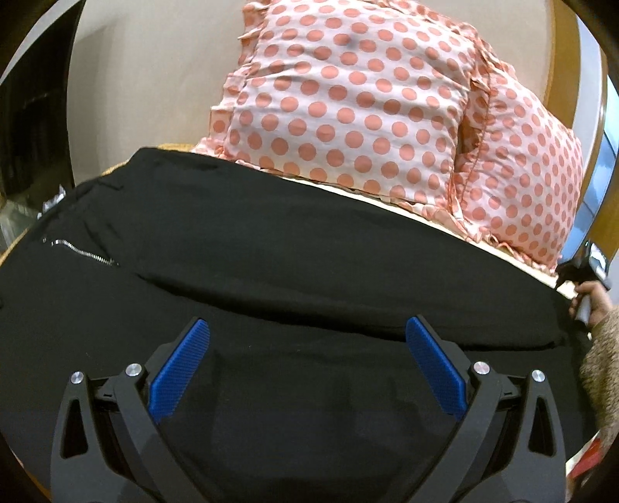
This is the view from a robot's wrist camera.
Looking through the camera, pixel x=248, y=441 is about 8.8 cm away.
Looking through the camera, pixel x=214, y=418 is about 9.3 cm away.
Relative to the camera, pixel x=460, y=180 sits at a depth of 40.5 cm.
The distance from the camera to pixel x=389, y=283 is 18.5 cm.
Pixel x=347, y=97 lies at roughly 30.9 cm from the camera.
Taking depth into account, pixel x=347, y=97 and pixel x=214, y=418 are 40.5 cm apart.
Of pixel x=380, y=326 and pixel x=436, y=225, the camera is farther from pixel x=436, y=225.
